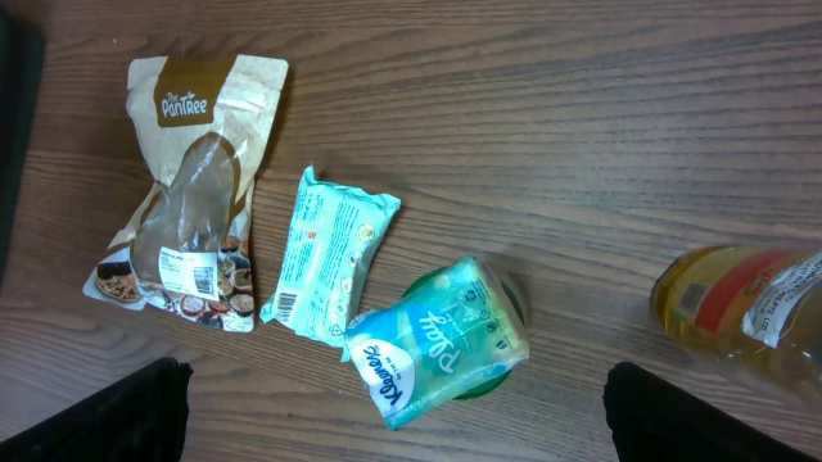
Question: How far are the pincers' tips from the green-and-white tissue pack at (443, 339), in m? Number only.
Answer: 0.090

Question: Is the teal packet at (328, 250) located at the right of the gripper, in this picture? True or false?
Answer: false

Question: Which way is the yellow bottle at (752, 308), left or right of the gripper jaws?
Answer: right

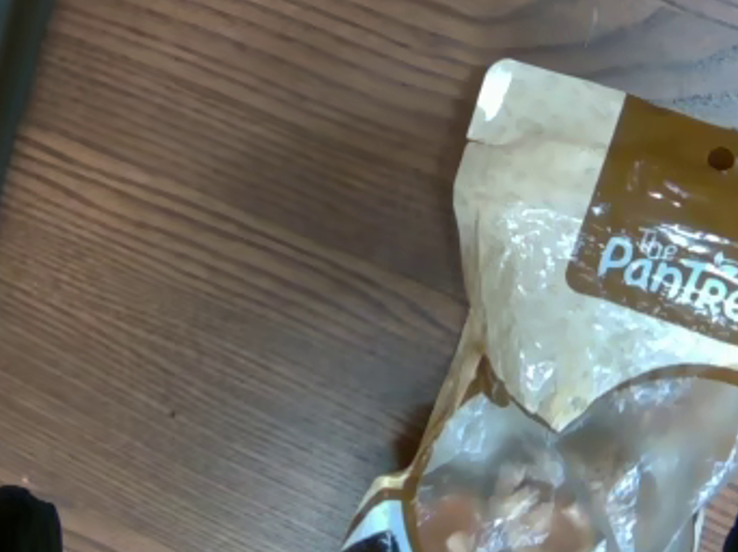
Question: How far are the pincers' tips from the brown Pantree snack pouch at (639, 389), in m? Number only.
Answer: 0.158

